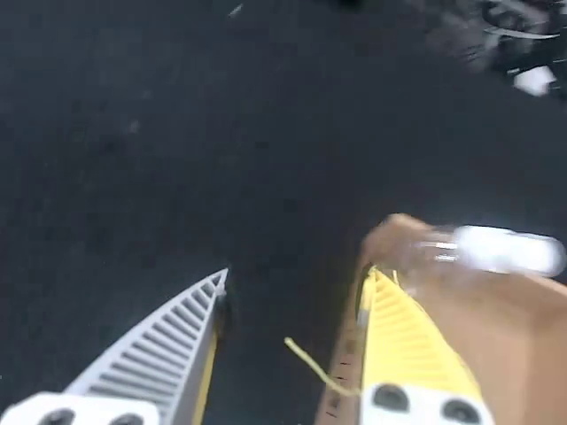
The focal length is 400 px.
Depth of the spot at pixel (230, 345) from the viewer (inches)?
about 11 inches
camera to the spot at pixel (508, 190) distance pls
(in inches)
about 14 inches
How far away from the viewer does the spot at pixel (354, 222) sit (inches)?
about 13 inches
Given the spot at pixel (128, 156) and the spot at pixel (469, 156), return the one closer to the camera.
the spot at pixel (128, 156)
What depth would a depth sensor at the camera report for the spot at pixel (56, 231) (inches)?
about 11 inches
Depth to the spot at pixel (492, 336), please. (in inches)
about 12 inches
Find the distance between the spot at pixel (492, 336) and the spot at pixel (230, 345). (in inches)
about 8 inches
